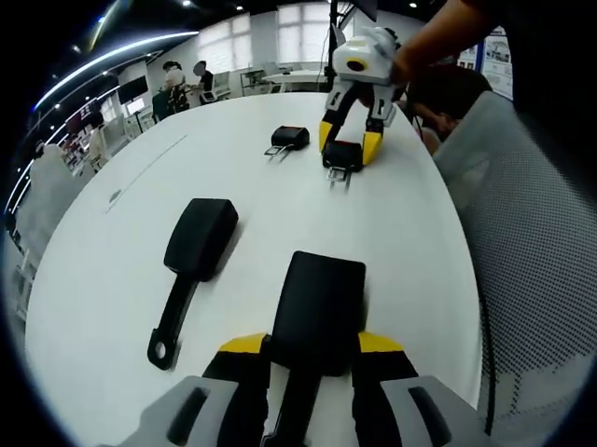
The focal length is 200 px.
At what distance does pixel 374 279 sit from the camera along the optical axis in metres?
0.149

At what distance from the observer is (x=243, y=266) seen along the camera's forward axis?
0.159 metres

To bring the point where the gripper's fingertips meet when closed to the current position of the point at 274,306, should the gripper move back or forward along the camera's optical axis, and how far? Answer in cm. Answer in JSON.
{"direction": "forward", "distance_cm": 2.3}

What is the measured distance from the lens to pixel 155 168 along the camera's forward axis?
299mm

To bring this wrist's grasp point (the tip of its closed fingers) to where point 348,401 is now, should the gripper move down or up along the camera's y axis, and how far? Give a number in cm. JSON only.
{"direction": "down", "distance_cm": 4.8}

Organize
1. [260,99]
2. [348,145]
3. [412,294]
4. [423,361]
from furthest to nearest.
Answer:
[260,99] > [348,145] > [412,294] > [423,361]

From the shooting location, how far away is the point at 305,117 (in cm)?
38.8

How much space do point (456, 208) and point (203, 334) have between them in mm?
320

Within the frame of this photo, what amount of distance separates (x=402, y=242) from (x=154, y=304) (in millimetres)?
240

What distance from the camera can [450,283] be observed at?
0.141 metres

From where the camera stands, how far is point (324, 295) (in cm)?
11.4

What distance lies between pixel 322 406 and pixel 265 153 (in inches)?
11.72

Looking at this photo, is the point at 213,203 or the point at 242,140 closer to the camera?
the point at 213,203

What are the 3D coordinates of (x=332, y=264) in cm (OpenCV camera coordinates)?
(1.6, 1.7, 12.4)

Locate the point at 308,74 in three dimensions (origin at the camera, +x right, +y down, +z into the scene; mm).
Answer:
(8, -1716, 1531)

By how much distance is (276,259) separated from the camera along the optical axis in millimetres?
163

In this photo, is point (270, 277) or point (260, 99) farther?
point (260, 99)

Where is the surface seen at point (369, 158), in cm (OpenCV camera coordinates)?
(8.4, -10.7, 24.2)

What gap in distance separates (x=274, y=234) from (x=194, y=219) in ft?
0.248

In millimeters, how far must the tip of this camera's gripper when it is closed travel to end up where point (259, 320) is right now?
41

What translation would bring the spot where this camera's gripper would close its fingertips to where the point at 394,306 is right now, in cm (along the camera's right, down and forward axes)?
(6.2, -0.6, 1.9)

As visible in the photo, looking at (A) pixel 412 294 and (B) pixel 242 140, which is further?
(B) pixel 242 140

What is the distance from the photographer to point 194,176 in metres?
0.255

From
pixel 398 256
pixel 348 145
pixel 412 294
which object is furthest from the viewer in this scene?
pixel 348 145

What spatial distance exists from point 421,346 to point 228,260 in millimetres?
173

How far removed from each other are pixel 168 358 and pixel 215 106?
0.838 m

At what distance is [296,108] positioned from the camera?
1.474 feet
